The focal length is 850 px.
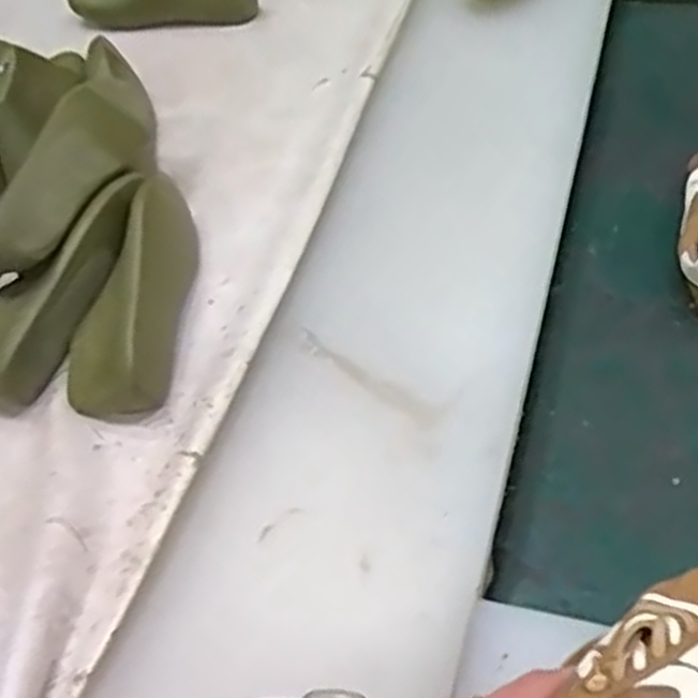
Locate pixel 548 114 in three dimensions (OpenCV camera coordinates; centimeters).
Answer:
(21.1, -24.9, 88.3)

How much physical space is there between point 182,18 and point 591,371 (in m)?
0.679

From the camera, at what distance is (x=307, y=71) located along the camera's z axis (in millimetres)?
972

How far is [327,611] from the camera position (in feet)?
1.942

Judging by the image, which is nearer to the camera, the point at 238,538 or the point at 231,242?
the point at 238,538

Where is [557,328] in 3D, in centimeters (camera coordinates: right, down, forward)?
(19.3, -1.9, 77.1)

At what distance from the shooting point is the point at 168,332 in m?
0.759

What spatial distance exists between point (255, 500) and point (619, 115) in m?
0.600

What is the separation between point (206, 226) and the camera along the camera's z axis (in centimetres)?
84.1

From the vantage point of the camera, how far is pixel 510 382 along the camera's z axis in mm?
675

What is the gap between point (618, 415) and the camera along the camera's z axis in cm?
68.9

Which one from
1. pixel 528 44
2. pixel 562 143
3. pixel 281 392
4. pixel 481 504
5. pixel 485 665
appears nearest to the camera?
pixel 485 665

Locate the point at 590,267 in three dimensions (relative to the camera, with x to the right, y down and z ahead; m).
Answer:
(0.234, -0.079, 0.802)

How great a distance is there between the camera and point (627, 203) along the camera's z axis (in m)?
0.845

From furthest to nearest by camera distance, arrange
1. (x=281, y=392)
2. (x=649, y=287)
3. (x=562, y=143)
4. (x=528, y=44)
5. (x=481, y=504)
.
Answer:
(x=528, y=44) → (x=562, y=143) → (x=649, y=287) → (x=281, y=392) → (x=481, y=504)

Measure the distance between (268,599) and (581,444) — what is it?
0.275 meters

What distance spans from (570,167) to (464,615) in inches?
18.77

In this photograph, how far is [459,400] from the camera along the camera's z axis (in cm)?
67.1

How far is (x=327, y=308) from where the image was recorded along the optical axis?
75.7cm

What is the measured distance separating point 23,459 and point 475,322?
388 mm

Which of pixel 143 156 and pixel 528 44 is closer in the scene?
pixel 143 156

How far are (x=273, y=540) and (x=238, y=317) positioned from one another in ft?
0.710
